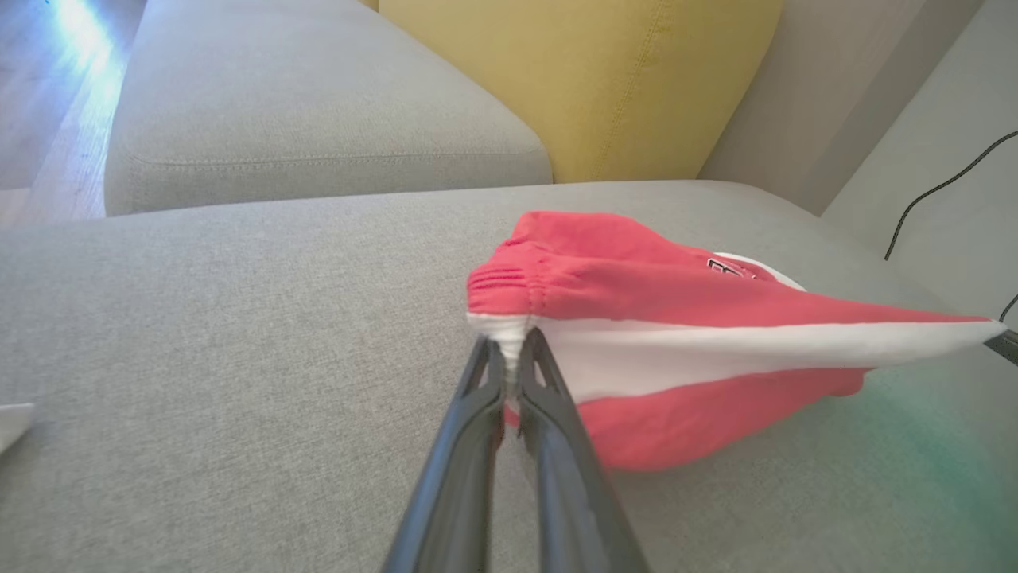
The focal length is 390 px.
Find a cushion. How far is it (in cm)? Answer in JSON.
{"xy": [291, 102], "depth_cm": 45.5}
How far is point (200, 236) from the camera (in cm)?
24.4
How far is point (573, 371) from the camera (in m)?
0.113
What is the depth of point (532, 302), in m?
0.098
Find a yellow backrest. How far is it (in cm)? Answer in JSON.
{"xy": [620, 74], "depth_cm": 54.2}
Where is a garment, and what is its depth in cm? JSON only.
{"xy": [697, 344], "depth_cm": 11.9}
